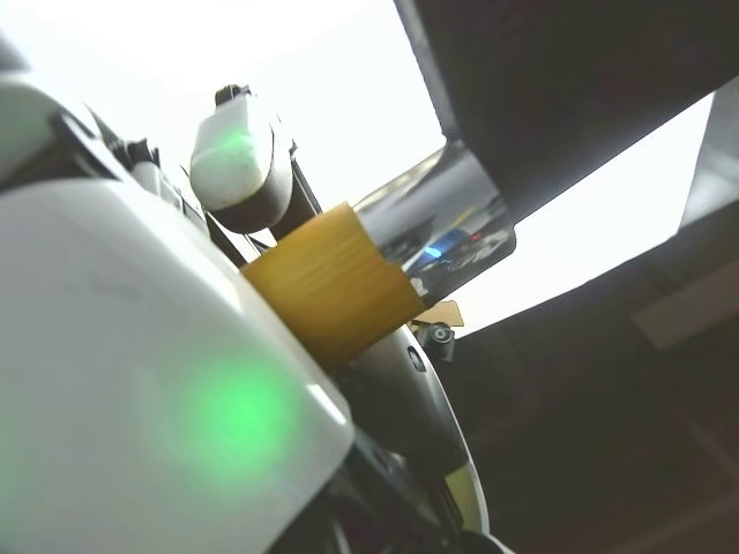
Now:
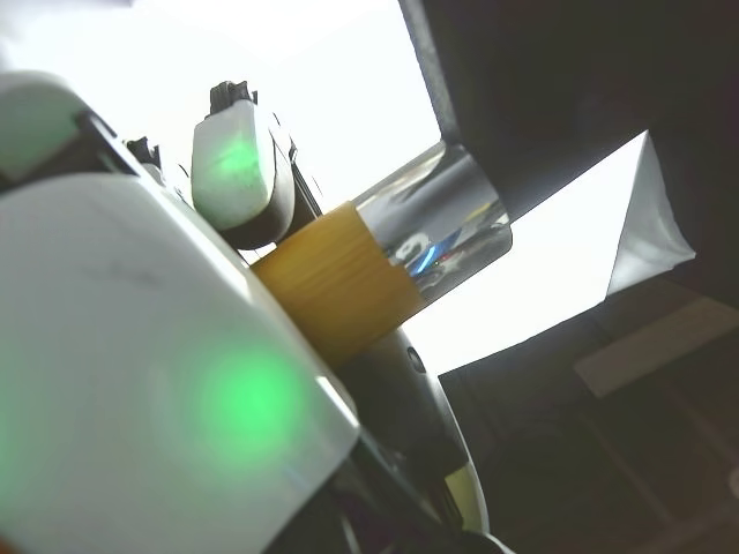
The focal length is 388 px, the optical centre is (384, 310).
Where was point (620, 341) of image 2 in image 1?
[685, 287]
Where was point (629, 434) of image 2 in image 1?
[697, 388]
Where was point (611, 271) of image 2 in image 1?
[686, 199]
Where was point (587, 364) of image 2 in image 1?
[646, 314]
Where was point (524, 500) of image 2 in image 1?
[579, 457]
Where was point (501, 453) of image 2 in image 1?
[553, 410]
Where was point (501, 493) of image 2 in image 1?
[554, 451]
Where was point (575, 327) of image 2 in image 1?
[633, 274]
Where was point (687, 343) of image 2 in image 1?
out of view
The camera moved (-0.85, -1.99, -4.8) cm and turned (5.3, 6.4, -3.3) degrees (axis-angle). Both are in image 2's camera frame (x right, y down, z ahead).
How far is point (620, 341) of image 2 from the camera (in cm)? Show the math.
Same point in image 1: (685, 287)
Lens distortion: too large to triangulate
Estimated depth ≈ 165.8 cm
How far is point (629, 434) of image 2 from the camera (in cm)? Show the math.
Same point in image 1: (697, 388)
Lens distortion: too large to triangulate
Estimated depth ≈ 162.0 cm
